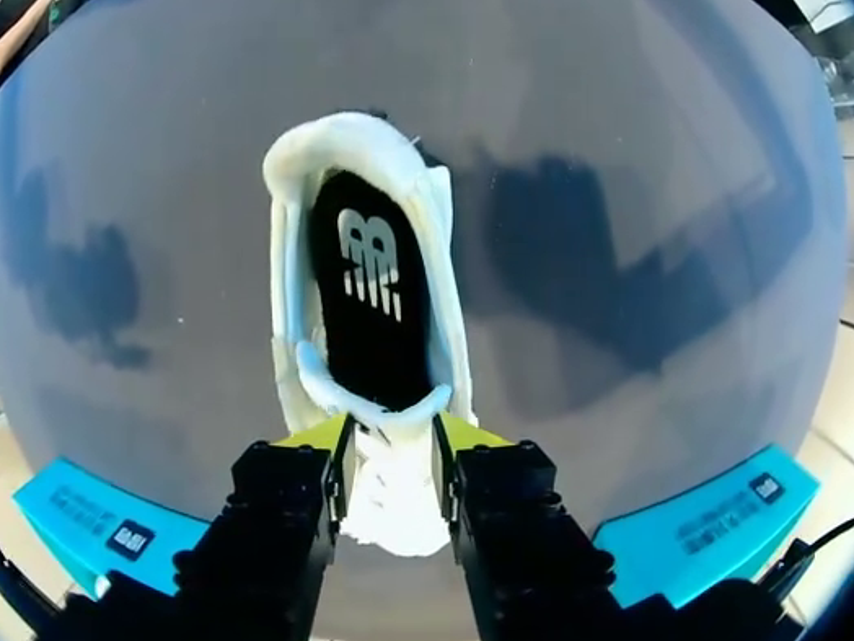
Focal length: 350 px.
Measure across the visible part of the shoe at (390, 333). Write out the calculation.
True span ~ 7.9 cm
Edges: (273, 346), (463, 325)
Span in the image = sqrt((463 - 273)**2 + (346 - 325)**2) = 191 px
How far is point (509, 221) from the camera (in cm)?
20.9
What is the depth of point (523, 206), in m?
0.207
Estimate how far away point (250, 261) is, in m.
0.223
